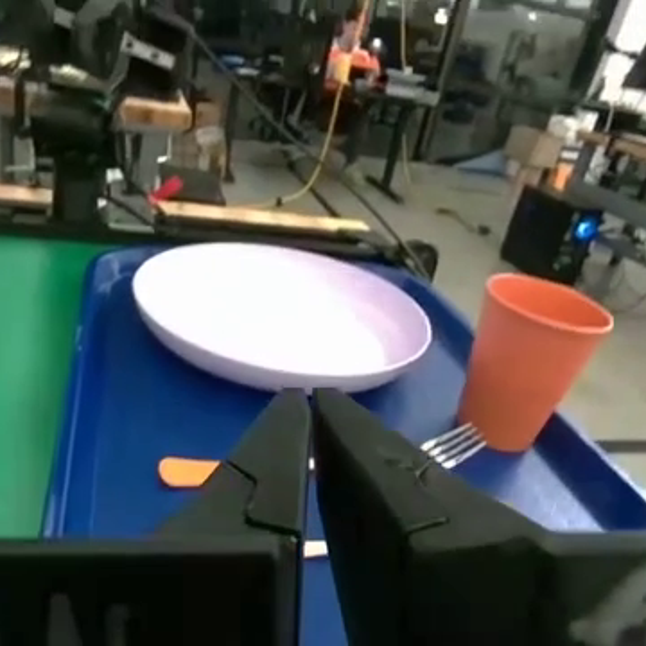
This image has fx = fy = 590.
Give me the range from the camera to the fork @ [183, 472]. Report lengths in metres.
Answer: 0.332 m
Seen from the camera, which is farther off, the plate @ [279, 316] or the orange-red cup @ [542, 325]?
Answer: The plate
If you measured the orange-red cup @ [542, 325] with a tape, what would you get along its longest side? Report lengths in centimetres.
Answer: 11.5 cm
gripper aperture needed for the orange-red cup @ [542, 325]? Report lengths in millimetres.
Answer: 67 mm
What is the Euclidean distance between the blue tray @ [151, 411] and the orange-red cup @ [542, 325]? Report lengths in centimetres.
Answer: 25.1 cm
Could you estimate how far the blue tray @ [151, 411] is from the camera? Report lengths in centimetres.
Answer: 37.9 cm
